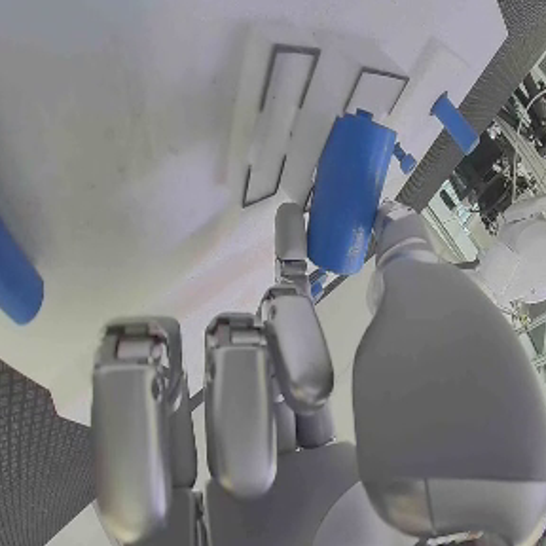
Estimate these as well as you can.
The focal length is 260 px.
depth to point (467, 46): 0.13 meters
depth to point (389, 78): 0.09 meters
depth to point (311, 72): 0.08 meters
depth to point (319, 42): 0.08 meters
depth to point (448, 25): 0.10 meters
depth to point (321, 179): 0.11 meters
